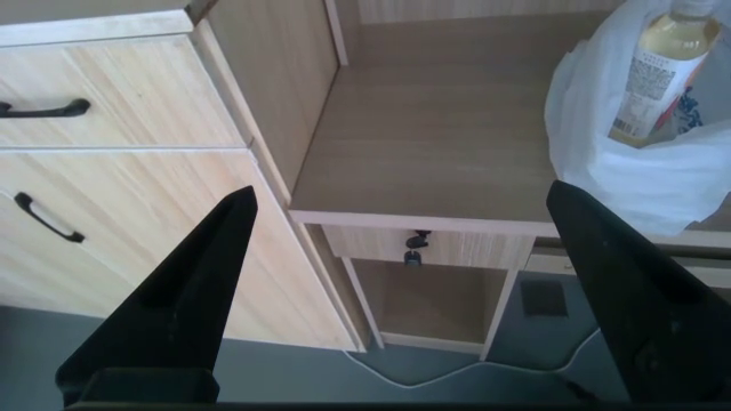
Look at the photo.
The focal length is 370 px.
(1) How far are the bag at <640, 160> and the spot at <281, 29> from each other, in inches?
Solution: 15.5 in.
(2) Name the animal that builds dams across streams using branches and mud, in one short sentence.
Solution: The beaver builds dams from branches and mud.
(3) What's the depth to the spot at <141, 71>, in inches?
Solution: 13.4 in.
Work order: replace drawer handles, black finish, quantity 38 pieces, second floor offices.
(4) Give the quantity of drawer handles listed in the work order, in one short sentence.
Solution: The work order lists 38 pieces.
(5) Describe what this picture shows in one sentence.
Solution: A gripper's two black fingers frame a view of light wood furniture with black handles, a desk surface holding a bottle in a white plastic bag, and a small open compartment below, above a grey floor.
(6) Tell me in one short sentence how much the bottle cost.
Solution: The photo doesn't show what the bottle cost, so I can't tell.
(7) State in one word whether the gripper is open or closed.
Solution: Open
